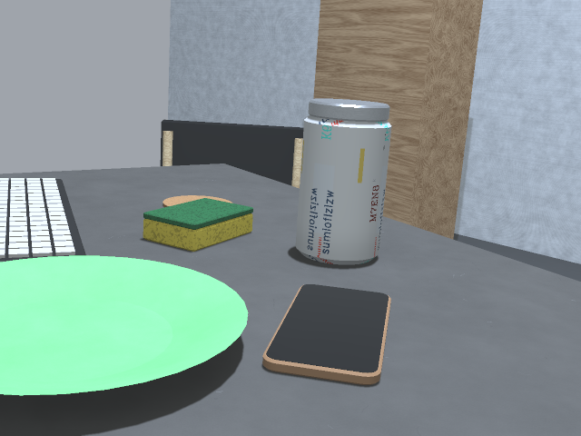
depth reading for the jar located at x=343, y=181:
25 inches
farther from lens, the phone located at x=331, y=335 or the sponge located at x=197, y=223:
The sponge
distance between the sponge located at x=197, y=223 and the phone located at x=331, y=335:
9 inches
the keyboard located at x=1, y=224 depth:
26 inches
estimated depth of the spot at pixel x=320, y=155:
25 inches
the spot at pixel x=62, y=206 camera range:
29 inches
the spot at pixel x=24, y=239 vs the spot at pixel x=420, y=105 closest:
The spot at pixel x=24, y=239
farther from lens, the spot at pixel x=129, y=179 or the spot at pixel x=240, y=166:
The spot at pixel x=240, y=166
